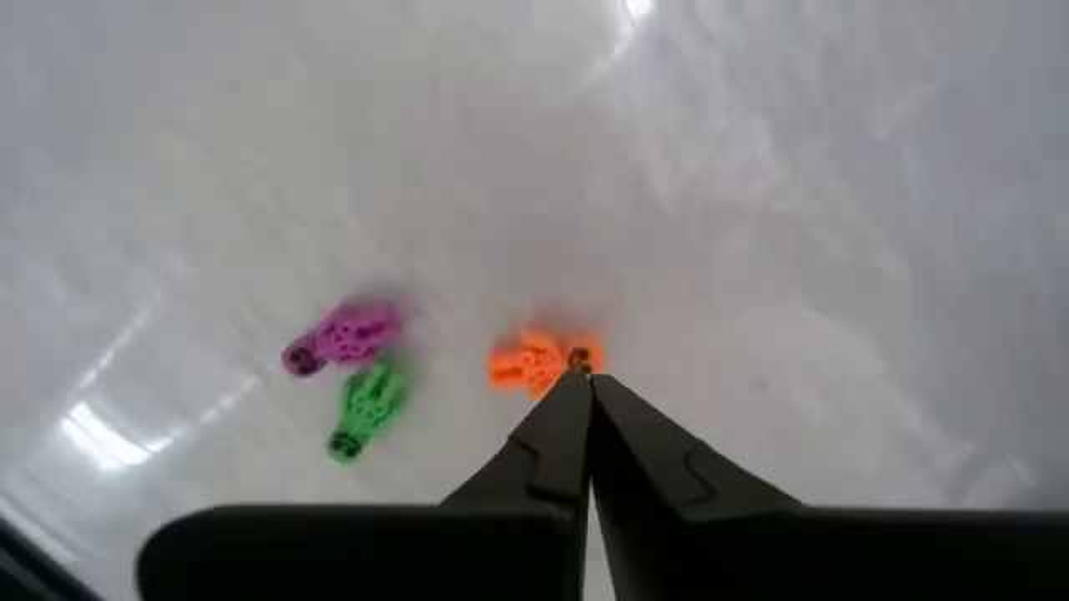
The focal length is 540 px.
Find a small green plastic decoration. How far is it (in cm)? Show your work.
Pixel: (376, 386)
Endpoints: (343, 390), (382, 426)
Size in the image = sqrt((382 - 343)**2 + (426 - 390)**2) = 53 px
Actual size ~ 1.6 cm
Depth = focal length * actual size / size in the image = 540 * 1.6 / 53 = 16.3 cm
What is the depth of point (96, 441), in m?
0.17
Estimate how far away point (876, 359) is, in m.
0.16
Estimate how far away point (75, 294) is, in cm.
16.2
